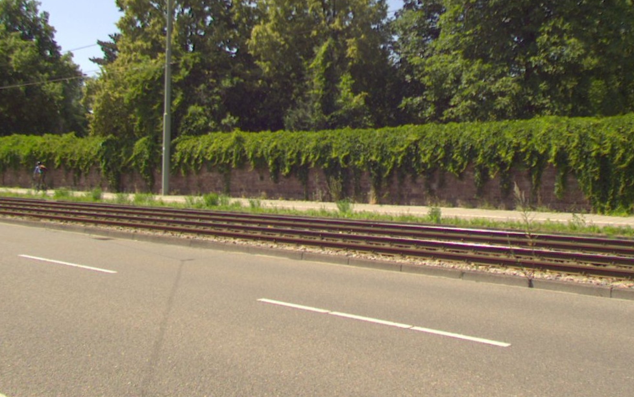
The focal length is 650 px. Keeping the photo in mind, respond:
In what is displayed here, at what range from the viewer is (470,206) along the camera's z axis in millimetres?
22563

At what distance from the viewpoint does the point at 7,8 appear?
61.1 meters

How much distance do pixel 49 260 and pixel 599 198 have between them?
1573cm

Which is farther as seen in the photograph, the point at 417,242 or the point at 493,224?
the point at 493,224

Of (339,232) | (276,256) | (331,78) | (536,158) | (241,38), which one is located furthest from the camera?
(241,38)

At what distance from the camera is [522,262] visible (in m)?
10.2

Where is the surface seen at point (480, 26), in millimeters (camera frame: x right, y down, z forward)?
(6097, -6205, 23775)

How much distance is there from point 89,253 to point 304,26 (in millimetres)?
25624

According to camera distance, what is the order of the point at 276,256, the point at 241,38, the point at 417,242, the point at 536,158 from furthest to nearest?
the point at 241,38
the point at 536,158
the point at 417,242
the point at 276,256

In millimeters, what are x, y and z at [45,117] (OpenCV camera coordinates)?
(-24096, -6955, 57088)

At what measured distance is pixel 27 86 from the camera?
2191 inches

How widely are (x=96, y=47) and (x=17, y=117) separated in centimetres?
1526

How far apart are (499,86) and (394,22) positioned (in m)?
14.2

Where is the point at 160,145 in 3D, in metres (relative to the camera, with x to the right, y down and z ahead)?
(-8.19, -2.69, 33.84)

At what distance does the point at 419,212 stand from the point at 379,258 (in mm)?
10650

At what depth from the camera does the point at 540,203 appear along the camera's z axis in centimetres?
2102

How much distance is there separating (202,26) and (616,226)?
30.5 meters

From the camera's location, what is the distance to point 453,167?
74.6 ft

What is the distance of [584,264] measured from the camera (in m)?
11.1

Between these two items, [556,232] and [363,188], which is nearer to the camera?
[556,232]

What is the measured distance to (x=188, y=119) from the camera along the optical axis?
33.6 m

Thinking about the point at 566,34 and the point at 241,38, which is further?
the point at 241,38

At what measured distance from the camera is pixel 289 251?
11.7 m
